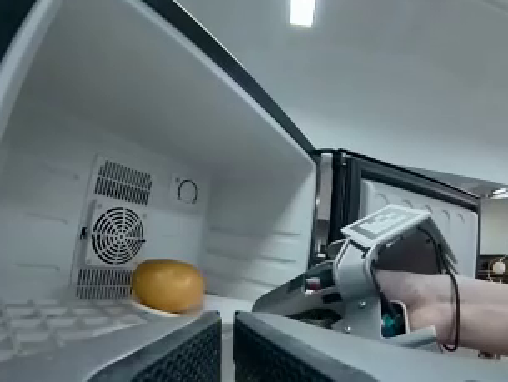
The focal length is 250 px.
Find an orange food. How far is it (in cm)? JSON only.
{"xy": [169, 284], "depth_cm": 25.8}
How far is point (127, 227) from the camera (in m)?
0.332
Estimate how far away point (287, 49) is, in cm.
258.6
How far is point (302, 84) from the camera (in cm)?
266.5
